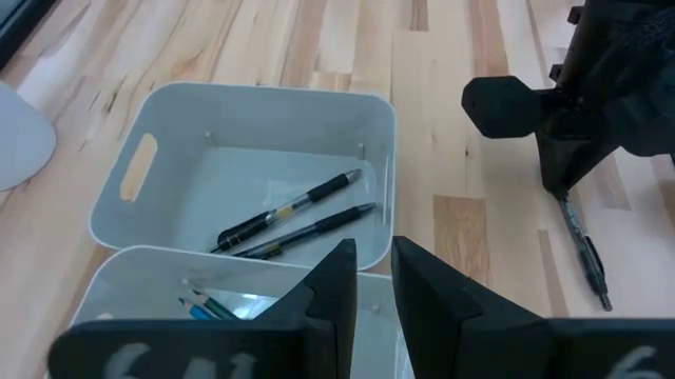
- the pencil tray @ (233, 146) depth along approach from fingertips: 232 millimetres
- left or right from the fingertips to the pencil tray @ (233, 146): left
